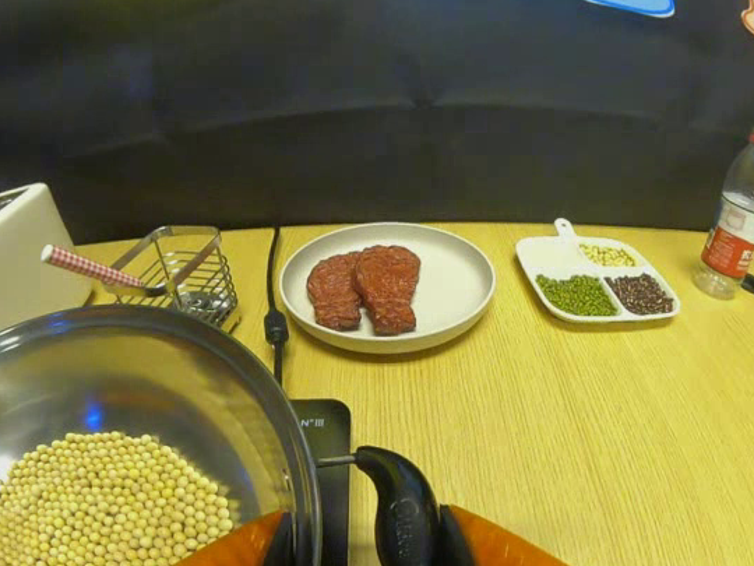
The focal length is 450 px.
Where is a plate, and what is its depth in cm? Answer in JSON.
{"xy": [455, 285], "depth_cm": 43.1}
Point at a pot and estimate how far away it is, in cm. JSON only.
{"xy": [133, 369], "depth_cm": 22.6}
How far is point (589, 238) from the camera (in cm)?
48.0
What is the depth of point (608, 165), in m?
0.47
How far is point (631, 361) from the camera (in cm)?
33.9
